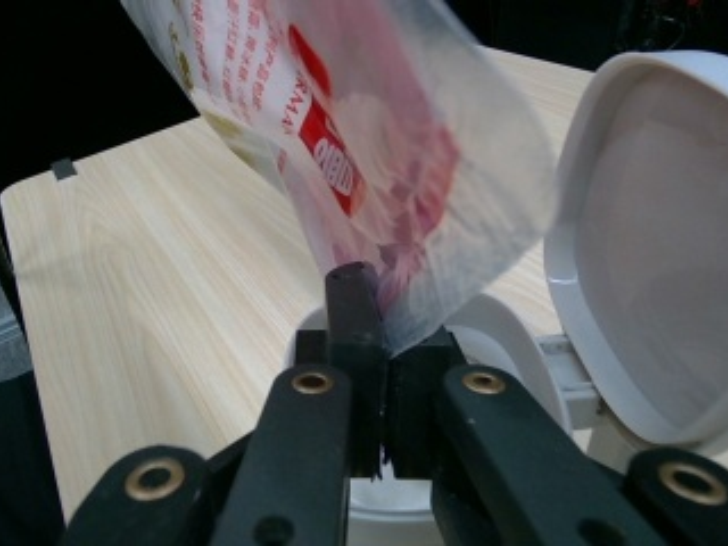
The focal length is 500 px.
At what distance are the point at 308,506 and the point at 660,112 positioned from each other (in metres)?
0.109

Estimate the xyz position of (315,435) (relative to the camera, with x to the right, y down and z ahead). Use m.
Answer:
(-0.006, 0.020, 0.061)

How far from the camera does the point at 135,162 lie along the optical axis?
19.51 inches

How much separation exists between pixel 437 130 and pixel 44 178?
536mm

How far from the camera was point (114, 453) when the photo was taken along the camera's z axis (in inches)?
9.52

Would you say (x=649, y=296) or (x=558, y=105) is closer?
(x=649, y=296)

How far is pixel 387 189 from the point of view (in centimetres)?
9.5

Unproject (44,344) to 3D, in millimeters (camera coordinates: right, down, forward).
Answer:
(-209, 47, 306)

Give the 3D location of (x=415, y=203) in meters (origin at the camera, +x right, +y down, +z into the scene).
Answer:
(0.009, -0.013, 0.091)

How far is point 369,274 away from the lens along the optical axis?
0.104m

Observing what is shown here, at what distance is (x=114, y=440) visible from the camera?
0.813ft

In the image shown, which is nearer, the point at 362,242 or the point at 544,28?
the point at 362,242

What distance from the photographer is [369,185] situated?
100 millimetres

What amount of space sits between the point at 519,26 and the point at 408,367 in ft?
5.423

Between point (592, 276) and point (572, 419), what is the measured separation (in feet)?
0.133

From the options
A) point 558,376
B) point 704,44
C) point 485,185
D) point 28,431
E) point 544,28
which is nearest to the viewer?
point 485,185

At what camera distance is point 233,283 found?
1.104ft

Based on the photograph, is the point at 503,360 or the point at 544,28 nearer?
the point at 503,360

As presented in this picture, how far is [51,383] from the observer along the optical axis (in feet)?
0.919

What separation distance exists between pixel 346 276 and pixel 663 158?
74 millimetres

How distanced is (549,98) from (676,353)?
46.2 cm

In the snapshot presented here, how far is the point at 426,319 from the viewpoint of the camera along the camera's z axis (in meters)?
0.088

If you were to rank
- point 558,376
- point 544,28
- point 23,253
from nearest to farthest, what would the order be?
point 558,376
point 23,253
point 544,28
